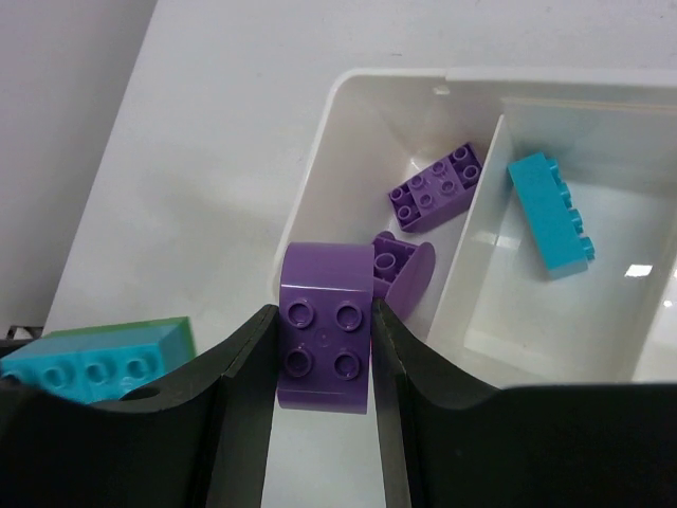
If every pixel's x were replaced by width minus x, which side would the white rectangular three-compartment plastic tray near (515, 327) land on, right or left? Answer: Left.
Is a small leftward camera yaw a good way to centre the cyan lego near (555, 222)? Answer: No.
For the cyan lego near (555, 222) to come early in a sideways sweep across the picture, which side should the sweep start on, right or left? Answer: Right.
